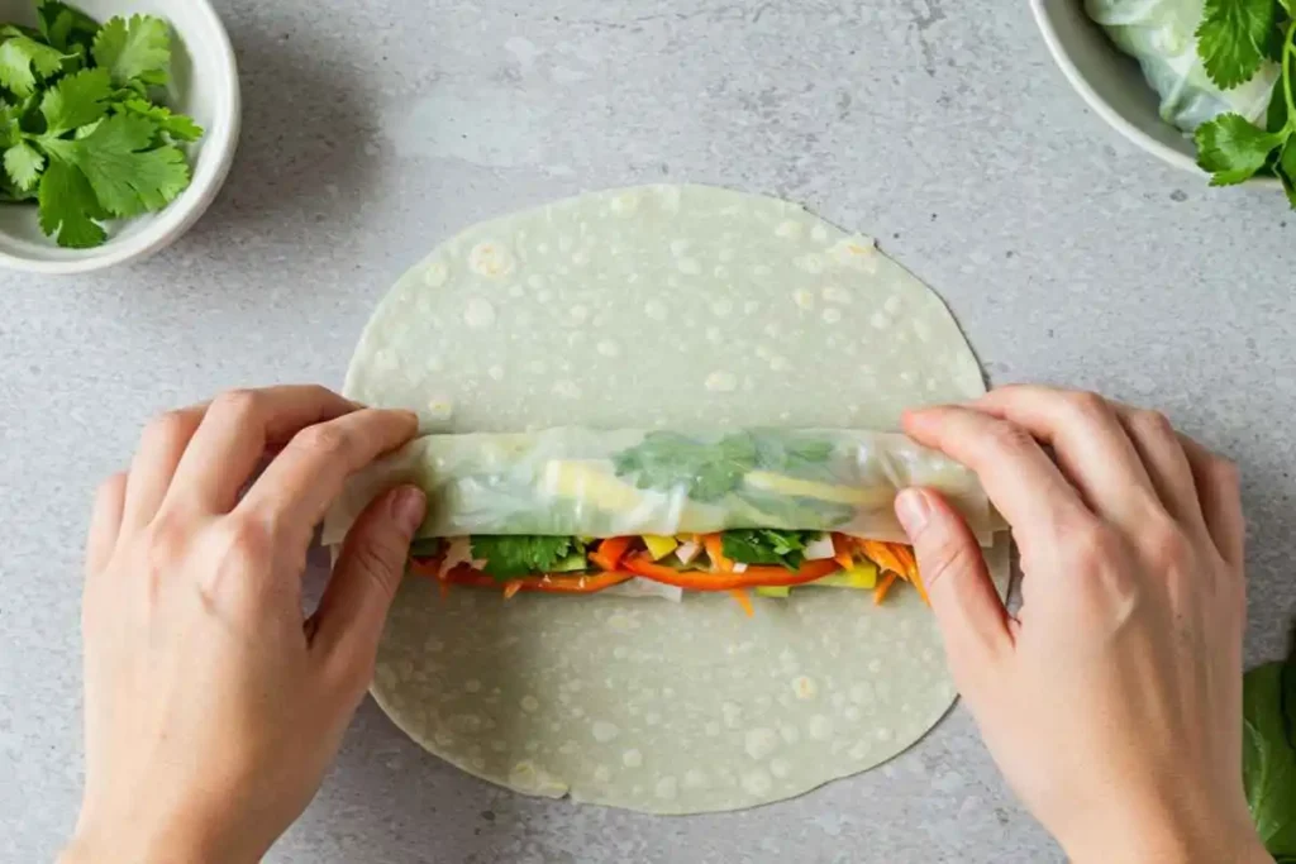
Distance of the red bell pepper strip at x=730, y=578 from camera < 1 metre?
yes
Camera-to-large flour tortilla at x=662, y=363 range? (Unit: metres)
approx. 0.693 metres
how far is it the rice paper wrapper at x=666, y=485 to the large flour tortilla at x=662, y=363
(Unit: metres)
approx. 0.060 metres
